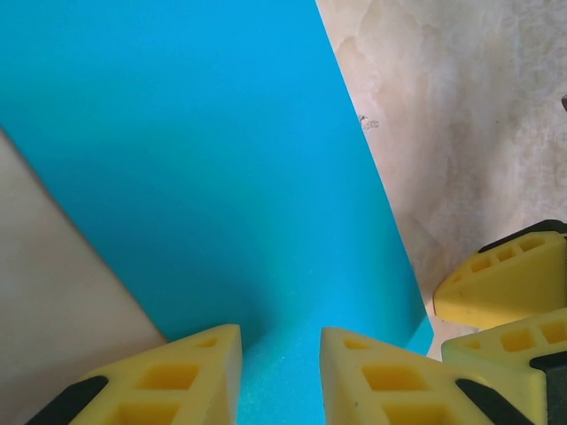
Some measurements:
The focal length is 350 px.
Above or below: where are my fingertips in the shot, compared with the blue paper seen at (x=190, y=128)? Below.
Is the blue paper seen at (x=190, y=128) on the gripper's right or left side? Left.
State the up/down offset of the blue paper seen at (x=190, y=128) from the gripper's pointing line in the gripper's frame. Up 5.4 cm.
